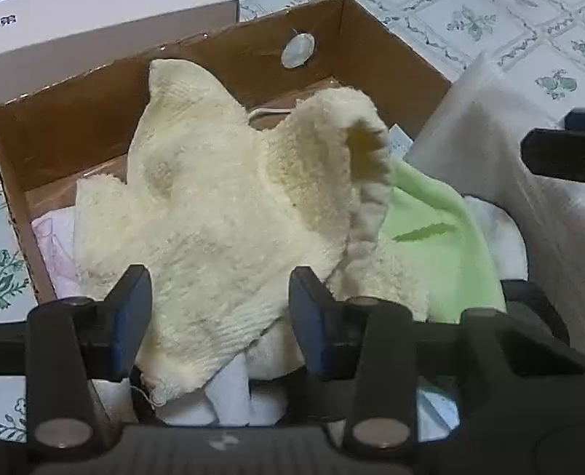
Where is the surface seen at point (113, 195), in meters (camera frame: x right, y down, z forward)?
(-0.072, -0.016, 0.210)

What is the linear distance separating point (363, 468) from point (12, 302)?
0.226 meters

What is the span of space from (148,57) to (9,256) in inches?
4.90

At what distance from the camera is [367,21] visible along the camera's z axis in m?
0.294

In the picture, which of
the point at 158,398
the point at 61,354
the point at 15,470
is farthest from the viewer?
the point at 158,398

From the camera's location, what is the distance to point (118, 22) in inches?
10.66

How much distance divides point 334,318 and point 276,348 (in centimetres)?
8.6

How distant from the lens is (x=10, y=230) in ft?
0.847

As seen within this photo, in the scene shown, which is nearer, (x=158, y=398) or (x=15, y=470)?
(x=15, y=470)

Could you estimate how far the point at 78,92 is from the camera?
0.792ft

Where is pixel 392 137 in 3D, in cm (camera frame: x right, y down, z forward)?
(6.0, -5.8, 31.5)

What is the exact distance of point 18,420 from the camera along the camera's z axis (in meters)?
0.206

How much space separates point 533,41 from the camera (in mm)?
410

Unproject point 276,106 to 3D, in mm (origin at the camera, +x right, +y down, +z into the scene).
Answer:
(-9, -80, 324)

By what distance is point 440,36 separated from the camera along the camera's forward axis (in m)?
0.395

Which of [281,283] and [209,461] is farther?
[281,283]

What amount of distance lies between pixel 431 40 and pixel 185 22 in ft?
0.655

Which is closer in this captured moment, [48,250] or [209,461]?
[209,461]

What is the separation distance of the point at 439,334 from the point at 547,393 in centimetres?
2.9

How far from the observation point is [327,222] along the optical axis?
183 millimetres

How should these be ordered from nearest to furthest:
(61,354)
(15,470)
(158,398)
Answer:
(15,470), (61,354), (158,398)

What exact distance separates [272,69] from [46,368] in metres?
0.263

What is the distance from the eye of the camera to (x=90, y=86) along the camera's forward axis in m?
0.243
